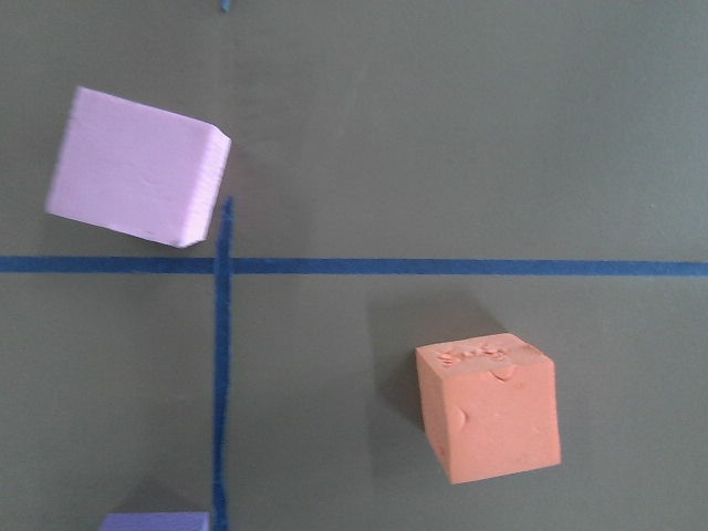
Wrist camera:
**Question:** I want to know how far pixel column 416, row 124 is from pixel column 43, row 159. [mm] Return JSON.
**Answer:** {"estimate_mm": 211}

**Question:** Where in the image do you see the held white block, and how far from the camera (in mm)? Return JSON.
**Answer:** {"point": null, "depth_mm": null}

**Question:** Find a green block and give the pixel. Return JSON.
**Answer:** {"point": null}

**Question:** Is there a pink-lilac block in this image? Return JSON.
**Answer:** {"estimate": true}

**Question:** Camera distance of pixel column 25, row 344? [mm] Return JSON.
**Answer:** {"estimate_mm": 293}

